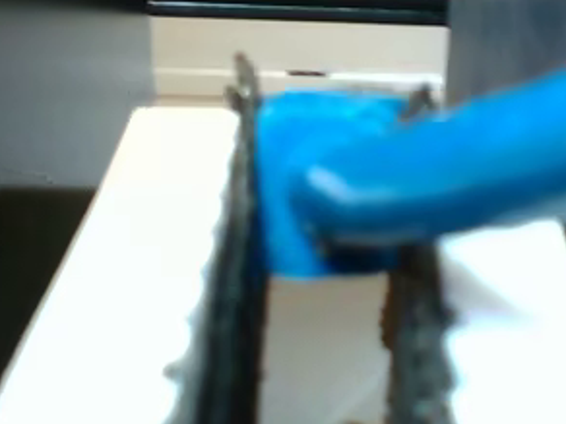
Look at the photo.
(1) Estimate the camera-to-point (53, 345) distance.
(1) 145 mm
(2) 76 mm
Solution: 2
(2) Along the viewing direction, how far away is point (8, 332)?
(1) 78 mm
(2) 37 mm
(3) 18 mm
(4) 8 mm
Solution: 1
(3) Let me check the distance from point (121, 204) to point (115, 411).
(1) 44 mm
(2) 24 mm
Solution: 2
